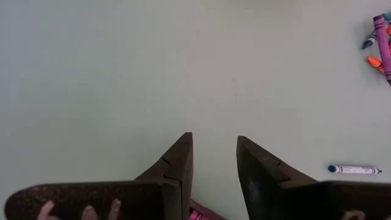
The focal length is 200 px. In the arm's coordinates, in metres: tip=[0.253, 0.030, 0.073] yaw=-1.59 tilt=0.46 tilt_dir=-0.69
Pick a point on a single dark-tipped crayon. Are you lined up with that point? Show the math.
Single dark-tipped crayon: at (354, 169)
Where the gripper would land: (181, 130)
Offset right in the picture ≈ 0.228 m
Offset up in the picture ≈ -0.057 m
Picture right, in the arm's axes = (cos(yaw), sin(yaw)) = (cos(-1.59), sin(-1.59)) = (-0.019, -1.000)
Picture up, in the arm's axes = (-sin(yaw), cos(yaw)) = (1.000, -0.019)
Move = offset right · picture right + offset up · picture up = 0.228 · (-0.019, -1.000) + (-0.057) · (1.000, -0.019) = (-0.061, -0.227) m
New position = tip + move = (0.253, 0.030) + (-0.061, -0.227) = (0.192, -0.197) m
Distance to move = √((-0.061)² + (-0.227)²) = 0.235 m
Lined up (within 0.02 m)? 0.235 ≥ 0.02, so no
